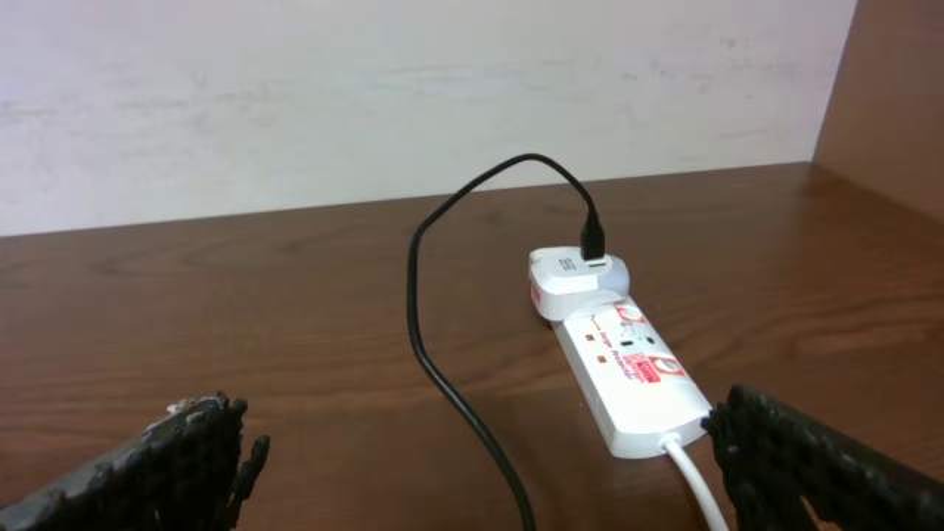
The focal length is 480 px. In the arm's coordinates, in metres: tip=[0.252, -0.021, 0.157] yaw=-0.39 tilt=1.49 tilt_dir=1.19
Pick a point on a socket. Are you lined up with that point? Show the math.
Socket: at (627, 370)
Where the gripper would land if lowered vertically: below the image
Gap right in the image ≈ 0.091 m
Gap up in the image ≈ 0.167 m
Image right, in the arm's axes = (cos(yaw), sin(yaw)) = (cos(-0.39), sin(-0.39)) = (0.925, -0.380)
Image up, in the arm's axes = (-sin(yaw), cos(yaw)) = (0.380, 0.925)
Move = gap right · image right + gap up · image up = 0.091 · (0.925, -0.380) + 0.167 · (0.380, 0.925) = (0.148, 0.120) m
Goal = tip + move = (0.252, -0.021) + (0.148, 0.120) = (0.400, 0.099) m
Length of the move = √(0.148² + 0.120²) = 0.191 m
Lined up (within 0.02 m)? 0.191 ≥ 0.02, so no
